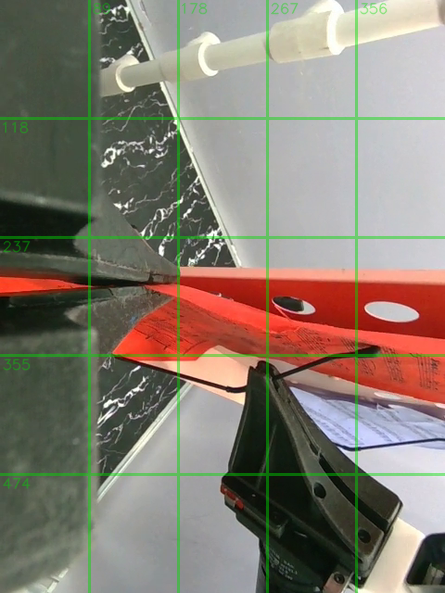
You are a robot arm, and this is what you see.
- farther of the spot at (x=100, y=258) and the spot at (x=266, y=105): spot at (x=266, y=105)
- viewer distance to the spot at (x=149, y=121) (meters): 0.767
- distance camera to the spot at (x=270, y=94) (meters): 0.687
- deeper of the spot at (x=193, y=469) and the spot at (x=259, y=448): spot at (x=193, y=469)
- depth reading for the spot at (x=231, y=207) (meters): 0.937
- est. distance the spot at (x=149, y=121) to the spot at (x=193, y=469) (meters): 0.731
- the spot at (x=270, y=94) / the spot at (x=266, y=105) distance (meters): 0.022
